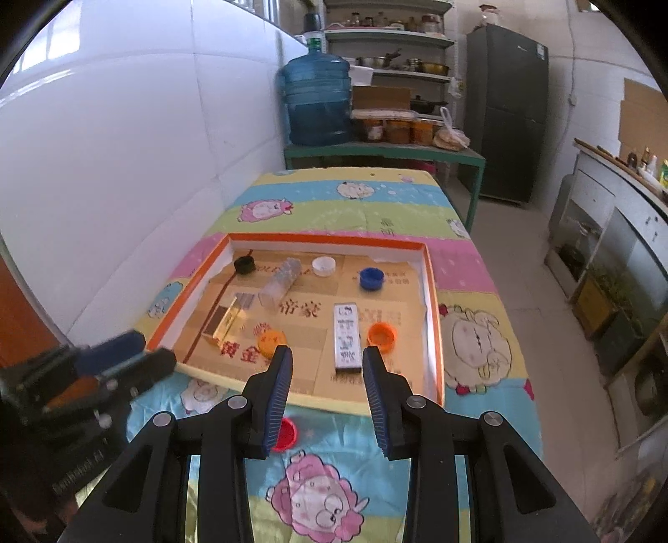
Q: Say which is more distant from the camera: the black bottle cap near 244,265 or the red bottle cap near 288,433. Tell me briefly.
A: It's the black bottle cap.
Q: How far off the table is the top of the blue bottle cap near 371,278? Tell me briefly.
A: It reaches 0.6in.
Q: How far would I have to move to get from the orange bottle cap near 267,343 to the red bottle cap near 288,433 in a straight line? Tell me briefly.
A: 3.7in or so.
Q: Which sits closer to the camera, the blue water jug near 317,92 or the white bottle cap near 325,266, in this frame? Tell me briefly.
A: The white bottle cap is closest.
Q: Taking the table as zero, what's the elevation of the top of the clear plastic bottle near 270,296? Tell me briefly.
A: Its top is 1.1in up.
